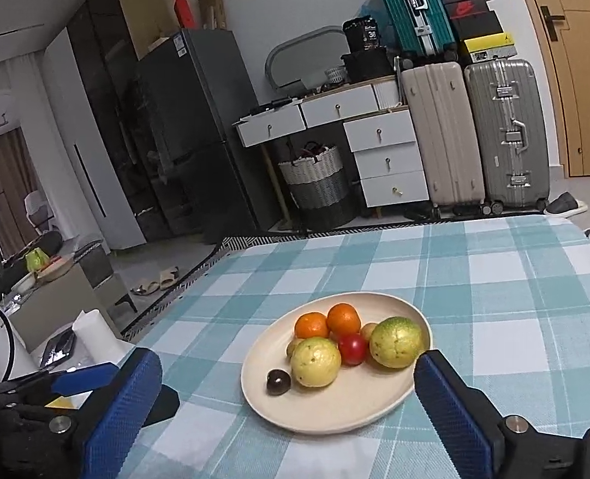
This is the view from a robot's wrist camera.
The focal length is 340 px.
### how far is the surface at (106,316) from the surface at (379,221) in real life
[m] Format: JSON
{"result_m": 1.64}

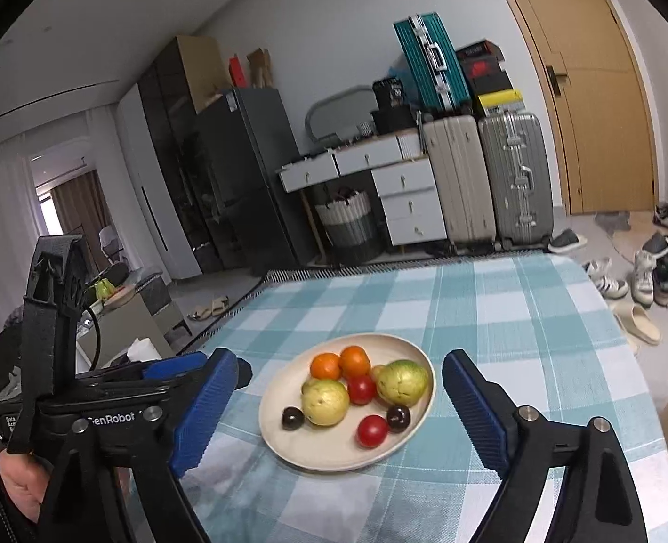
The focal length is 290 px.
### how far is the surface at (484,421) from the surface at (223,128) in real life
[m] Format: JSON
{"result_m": 2.72}

